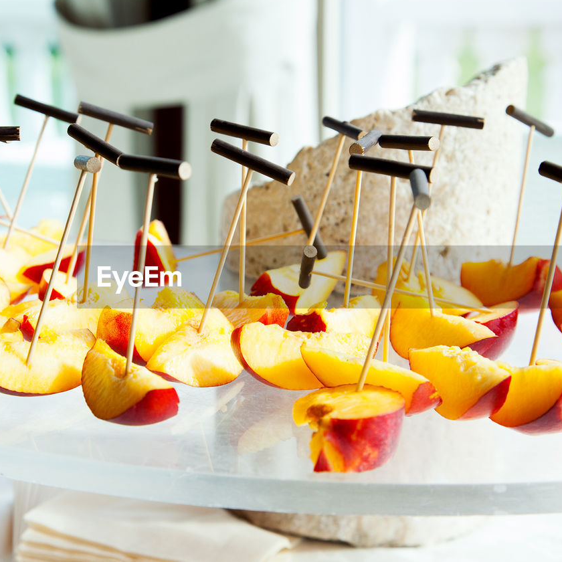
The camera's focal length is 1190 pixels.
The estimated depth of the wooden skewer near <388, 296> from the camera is 512mm.
